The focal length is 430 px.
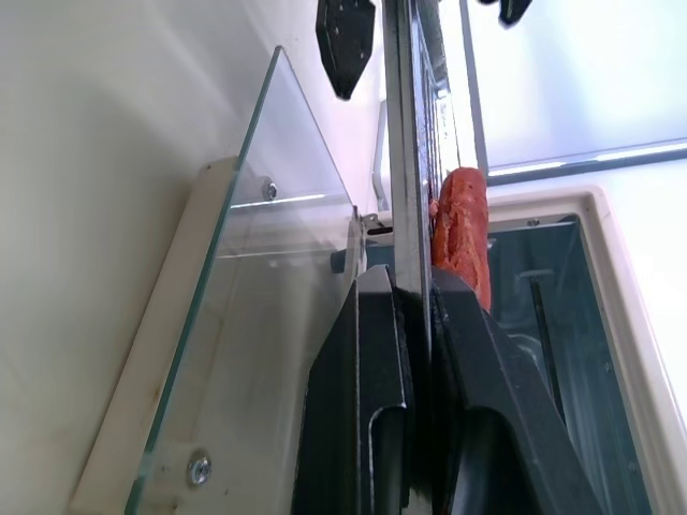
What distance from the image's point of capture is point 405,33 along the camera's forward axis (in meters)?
0.098

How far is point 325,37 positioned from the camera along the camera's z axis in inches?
6.17

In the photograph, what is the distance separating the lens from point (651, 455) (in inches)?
7.44

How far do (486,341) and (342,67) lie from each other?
0.132m

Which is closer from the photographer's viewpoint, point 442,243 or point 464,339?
point 464,339

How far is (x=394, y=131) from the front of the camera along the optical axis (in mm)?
93

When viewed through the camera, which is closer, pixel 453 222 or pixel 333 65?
pixel 453 222

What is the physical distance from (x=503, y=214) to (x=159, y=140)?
0.760ft

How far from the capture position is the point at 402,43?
0.097 metres

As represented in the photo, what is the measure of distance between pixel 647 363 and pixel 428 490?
0.196 metres

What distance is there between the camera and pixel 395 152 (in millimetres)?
91

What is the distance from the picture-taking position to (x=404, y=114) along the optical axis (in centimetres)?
9.4

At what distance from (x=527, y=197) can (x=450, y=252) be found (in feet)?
0.741

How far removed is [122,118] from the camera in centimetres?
14.6

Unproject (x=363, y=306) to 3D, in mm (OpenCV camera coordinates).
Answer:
(4, 8, 71)

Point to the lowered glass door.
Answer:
(253, 323)

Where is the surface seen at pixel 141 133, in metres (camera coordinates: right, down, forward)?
(-0.072, -0.045, 0.154)
